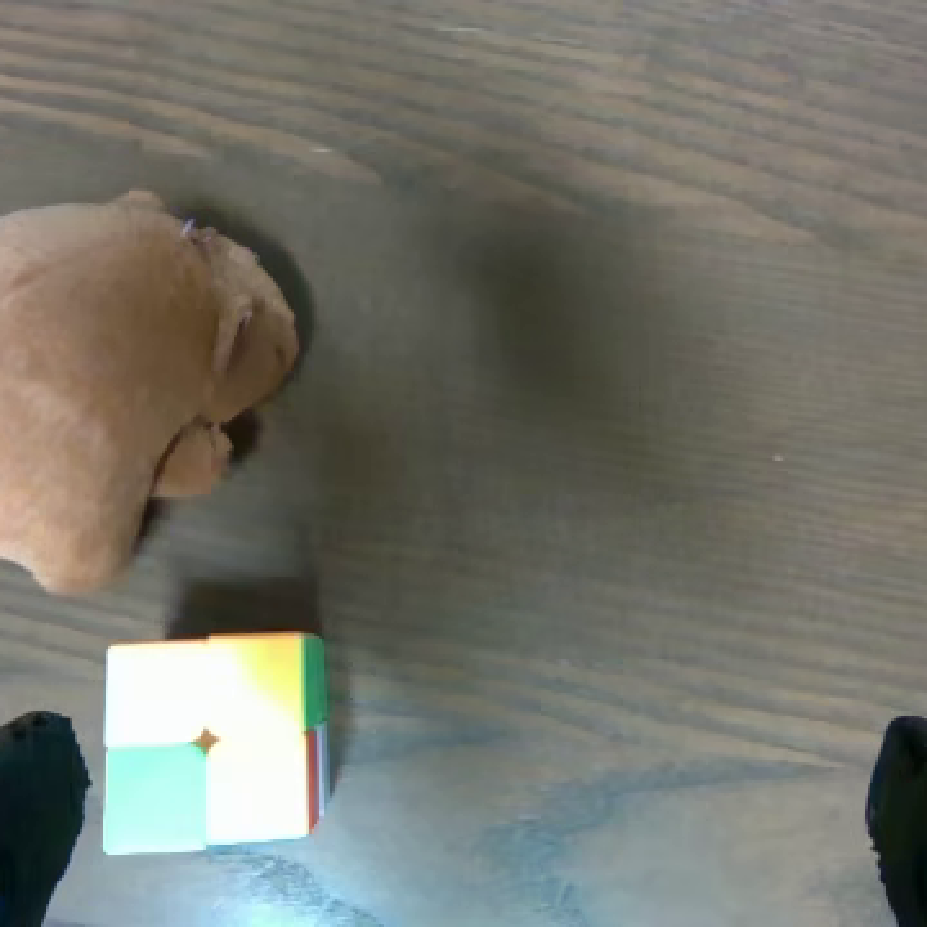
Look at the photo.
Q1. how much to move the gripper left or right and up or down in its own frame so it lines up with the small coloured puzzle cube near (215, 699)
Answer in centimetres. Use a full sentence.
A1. The sideways and vertical offset from the gripper's axis to the small coloured puzzle cube near (215, 699) is 6.1 centimetres to the left and 7.0 centimetres down.

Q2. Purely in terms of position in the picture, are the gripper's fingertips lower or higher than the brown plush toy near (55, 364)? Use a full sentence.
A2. In the picture, the gripper's fingertips appear lower than the brown plush toy near (55, 364).

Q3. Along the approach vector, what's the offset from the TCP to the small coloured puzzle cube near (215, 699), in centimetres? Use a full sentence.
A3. In the pointing direction, the distance still to close between the jaws and the small coloured puzzle cube near (215, 699) is 8.9 centimetres.

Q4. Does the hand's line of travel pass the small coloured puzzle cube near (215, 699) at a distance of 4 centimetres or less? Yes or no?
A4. No.

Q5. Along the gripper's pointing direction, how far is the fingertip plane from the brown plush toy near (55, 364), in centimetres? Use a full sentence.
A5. For the fingertips to be even with the brown plush toy near (55, 364), the arm must advance 11.1 centimetres.

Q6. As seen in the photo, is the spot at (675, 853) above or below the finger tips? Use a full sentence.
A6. The spot at (675, 853) appears below the finger tips in the photo.

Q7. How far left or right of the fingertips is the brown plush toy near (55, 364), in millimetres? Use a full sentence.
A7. The left/right gap between the gripper fingers and the brown plush toy near (55, 364) measures 94 millimetres to the left.

